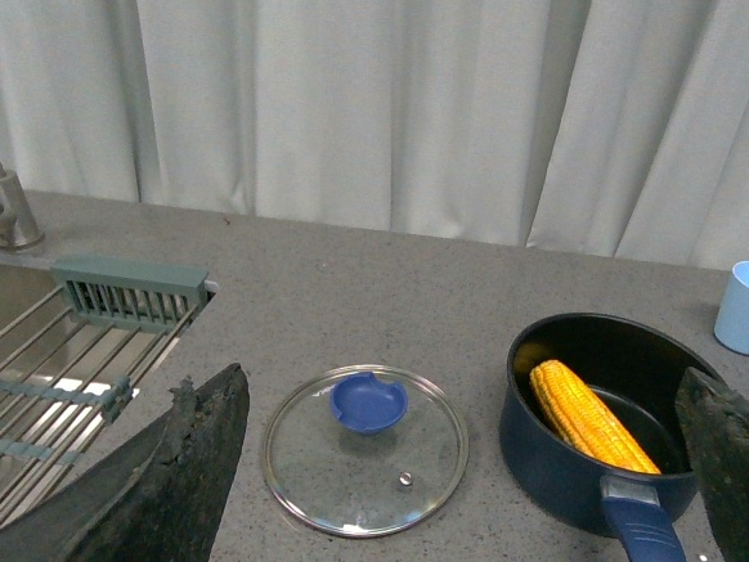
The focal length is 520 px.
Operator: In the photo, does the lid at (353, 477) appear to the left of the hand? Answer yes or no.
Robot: Yes
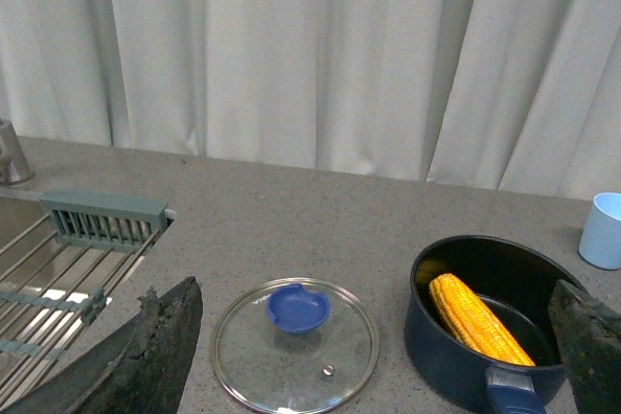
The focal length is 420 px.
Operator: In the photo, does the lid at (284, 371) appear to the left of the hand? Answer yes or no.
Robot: Yes
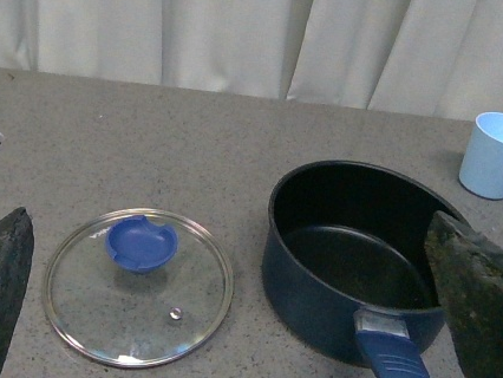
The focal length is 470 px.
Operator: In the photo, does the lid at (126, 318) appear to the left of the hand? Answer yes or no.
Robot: Yes
